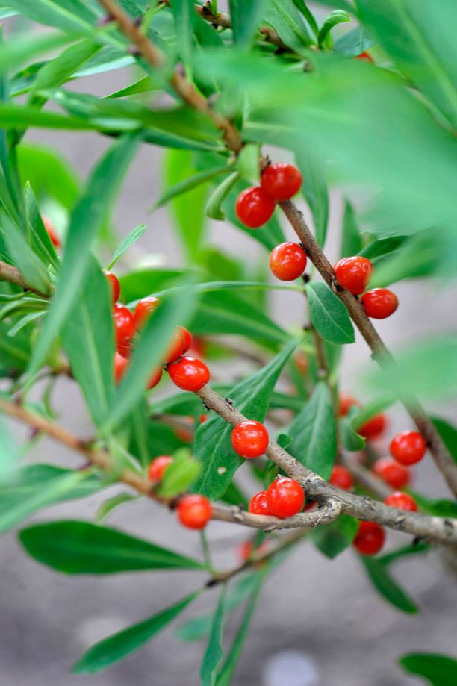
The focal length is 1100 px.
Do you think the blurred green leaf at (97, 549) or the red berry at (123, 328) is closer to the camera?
The red berry is the nearer one.

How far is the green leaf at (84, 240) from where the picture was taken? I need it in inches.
Depth: 7 inches.

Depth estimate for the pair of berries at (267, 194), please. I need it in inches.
Estimated at 9 inches.

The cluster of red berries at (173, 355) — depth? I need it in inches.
8 inches.

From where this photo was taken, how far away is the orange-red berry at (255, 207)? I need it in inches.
Its depth is about 9 inches.

